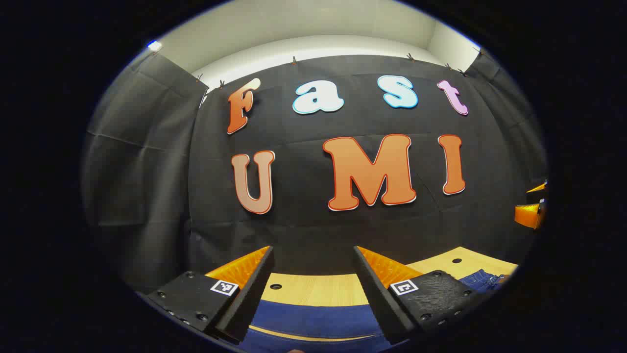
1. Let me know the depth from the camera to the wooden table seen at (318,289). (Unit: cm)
57.2 cm
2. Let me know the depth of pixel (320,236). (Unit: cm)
71.4 cm
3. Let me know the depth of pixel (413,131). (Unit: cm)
54.5 cm
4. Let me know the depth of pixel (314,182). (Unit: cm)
69.2 cm
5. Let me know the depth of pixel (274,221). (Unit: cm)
74.8 cm
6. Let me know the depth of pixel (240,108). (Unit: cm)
81.5 cm
